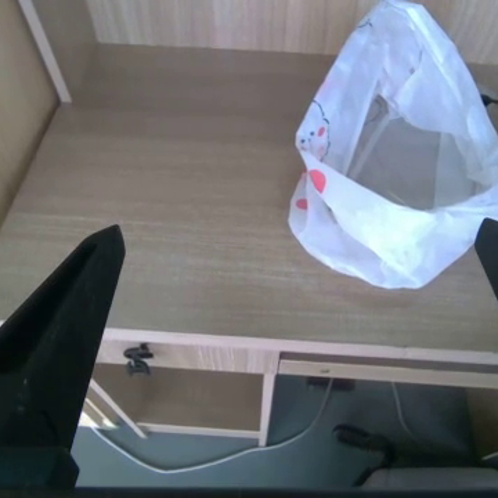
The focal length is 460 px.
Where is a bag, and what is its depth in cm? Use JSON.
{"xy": [404, 184], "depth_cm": 54.4}
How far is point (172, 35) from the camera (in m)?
0.68
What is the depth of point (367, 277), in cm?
43.7
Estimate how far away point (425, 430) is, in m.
1.06
